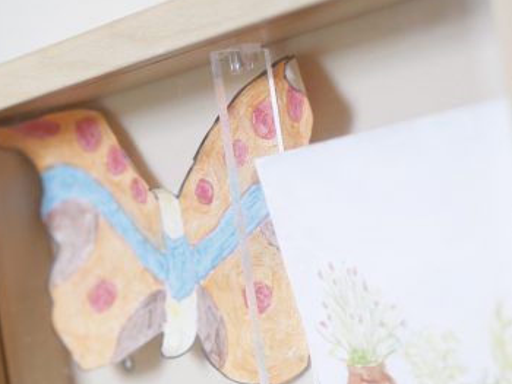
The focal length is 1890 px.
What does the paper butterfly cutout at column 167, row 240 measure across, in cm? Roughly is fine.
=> 16 centimeters
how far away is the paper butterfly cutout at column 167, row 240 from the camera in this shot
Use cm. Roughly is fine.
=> 78 centimeters
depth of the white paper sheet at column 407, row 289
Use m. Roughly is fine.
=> 0.70 meters
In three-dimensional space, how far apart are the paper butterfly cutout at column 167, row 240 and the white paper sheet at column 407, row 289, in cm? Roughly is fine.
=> 13 centimeters
